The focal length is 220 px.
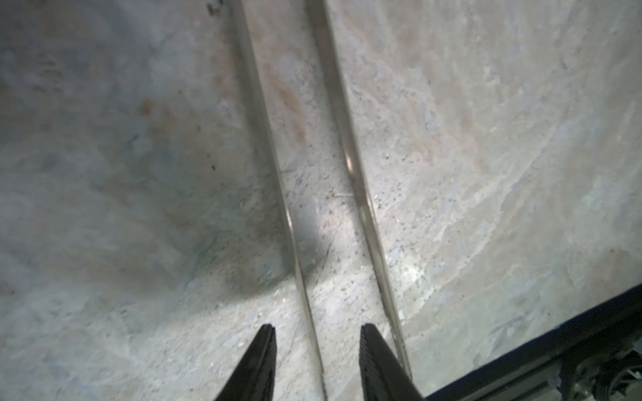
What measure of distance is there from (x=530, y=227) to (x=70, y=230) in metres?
0.24

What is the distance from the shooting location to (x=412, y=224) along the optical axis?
12.1cm

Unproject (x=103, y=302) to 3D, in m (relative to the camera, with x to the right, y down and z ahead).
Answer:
(-0.092, 0.039, 0.097)

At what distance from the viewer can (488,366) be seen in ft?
0.60

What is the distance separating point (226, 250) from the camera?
10.2 centimetres

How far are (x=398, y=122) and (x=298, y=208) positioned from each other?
0.193ft

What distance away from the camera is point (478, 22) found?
0.321 ft

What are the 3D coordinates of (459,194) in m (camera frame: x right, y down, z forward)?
(0.078, -0.005, 0.122)

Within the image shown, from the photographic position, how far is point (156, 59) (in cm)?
7.7

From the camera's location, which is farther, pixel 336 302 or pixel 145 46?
pixel 336 302

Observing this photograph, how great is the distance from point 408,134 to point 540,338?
213mm

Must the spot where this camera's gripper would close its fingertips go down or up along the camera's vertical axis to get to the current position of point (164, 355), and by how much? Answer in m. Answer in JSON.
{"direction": "down", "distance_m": 0.019}

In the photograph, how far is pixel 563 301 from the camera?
177mm

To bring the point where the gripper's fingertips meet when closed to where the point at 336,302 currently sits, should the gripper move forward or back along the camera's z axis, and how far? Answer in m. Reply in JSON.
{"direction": "forward", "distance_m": 0.029}

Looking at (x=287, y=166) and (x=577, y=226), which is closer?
(x=287, y=166)

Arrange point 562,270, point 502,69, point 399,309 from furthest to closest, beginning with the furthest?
1. point 562,270
2. point 399,309
3. point 502,69

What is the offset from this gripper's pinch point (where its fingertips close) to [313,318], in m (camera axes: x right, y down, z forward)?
(-0.002, 0.009, 0.029)

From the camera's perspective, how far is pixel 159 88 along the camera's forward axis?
0.08m

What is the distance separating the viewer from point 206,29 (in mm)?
77

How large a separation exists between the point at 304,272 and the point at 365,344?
0.04 m

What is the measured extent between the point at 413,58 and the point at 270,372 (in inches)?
5.14

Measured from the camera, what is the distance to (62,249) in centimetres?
8.7

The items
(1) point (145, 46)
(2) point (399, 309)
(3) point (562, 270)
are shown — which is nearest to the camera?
(1) point (145, 46)

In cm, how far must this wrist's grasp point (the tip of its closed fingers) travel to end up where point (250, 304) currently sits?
3.8

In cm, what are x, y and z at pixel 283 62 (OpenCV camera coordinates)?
(-1.3, -5.1, 8.6)

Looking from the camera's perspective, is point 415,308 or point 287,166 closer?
point 287,166

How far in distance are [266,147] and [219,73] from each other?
0.095ft
